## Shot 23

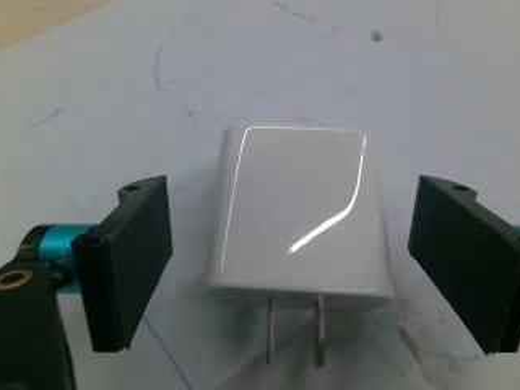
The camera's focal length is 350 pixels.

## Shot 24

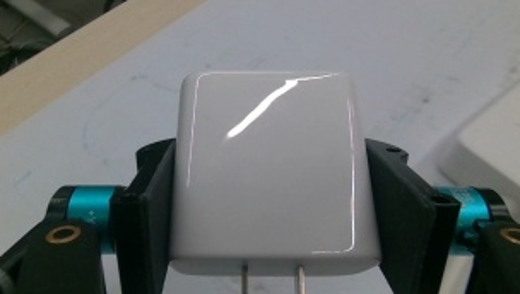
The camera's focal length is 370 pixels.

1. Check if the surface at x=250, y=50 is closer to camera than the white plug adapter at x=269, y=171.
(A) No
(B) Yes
A
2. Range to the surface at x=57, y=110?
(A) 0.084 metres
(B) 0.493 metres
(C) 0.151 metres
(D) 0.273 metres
D
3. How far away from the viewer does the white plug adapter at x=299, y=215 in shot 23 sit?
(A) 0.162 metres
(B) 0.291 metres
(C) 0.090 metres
C
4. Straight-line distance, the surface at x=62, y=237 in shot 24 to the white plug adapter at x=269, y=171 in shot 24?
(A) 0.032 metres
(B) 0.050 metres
B
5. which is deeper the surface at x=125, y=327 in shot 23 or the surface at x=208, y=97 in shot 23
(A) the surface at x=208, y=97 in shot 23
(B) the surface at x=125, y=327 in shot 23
A
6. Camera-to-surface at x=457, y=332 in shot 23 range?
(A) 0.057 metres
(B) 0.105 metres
B
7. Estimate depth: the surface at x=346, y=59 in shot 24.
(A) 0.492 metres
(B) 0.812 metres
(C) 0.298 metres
C
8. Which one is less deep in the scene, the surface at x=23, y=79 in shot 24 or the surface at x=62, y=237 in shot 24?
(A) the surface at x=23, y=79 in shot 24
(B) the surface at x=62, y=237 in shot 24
B
